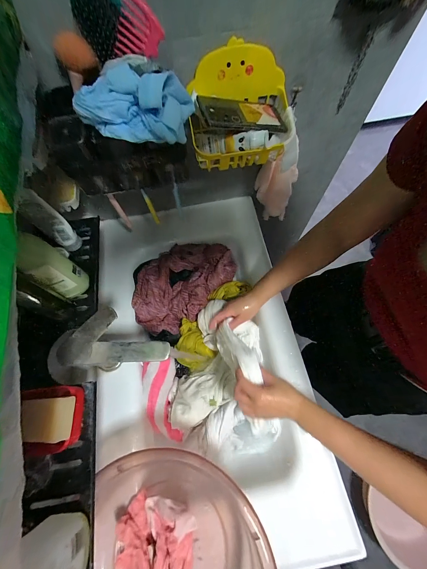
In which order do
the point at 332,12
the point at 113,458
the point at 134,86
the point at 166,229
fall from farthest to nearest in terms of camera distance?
1. the point at 166,229
2. the point at 113,458
3. the point at 332,12
4. the point at 134,86

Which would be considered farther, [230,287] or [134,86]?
[230,287]

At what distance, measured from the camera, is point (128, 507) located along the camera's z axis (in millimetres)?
420

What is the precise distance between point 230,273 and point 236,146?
305 millimetres

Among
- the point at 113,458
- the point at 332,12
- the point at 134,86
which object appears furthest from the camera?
the point at 113,458

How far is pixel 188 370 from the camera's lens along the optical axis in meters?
0.566

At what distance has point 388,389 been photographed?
0.603 meters

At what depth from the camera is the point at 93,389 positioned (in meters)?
0.376

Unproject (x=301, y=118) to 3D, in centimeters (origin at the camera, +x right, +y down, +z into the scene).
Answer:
(20.0, -37.8, 51.0)

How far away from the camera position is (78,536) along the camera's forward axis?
278mm

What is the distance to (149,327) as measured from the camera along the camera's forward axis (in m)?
0.574

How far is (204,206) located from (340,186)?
40.8 centimetres

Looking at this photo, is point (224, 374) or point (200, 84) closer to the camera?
point (200, 84)

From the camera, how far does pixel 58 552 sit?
250 mm

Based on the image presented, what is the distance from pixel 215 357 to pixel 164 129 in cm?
47.9

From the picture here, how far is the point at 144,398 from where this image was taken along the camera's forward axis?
518mm

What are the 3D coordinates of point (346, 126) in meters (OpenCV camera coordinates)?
(0.320, -0.382, 0.541)

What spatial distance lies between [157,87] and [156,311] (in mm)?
439

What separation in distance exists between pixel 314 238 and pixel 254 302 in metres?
0.186

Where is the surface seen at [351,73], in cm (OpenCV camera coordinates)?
(27.0, -41.2, 43.9)

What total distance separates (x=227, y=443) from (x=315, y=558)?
21.7 cm

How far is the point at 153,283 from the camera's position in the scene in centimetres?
57.0

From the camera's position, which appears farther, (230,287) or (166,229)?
(166,229)
